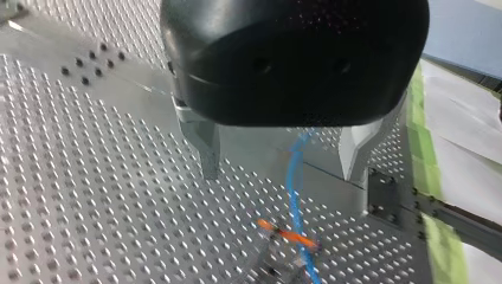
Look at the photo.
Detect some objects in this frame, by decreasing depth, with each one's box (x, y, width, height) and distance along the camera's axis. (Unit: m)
1. white paper sheet: [421, 62, 81, 102], 0.870 m
2. white paper sheet: [432, 134, 70, 90], 0.640 m
3. green tape: [407, 65, 36, 135], 0.610 m
4. blue cable: [285, 131, 36, 153], 0.525 m
5. black metal bracket: [368, 169, 134, 93], 0.523 m
6. green tape: [423, 214, 46, 70], 0.484 m
7. orange zip tie: [257, 219, 60, 28], 0.417 m

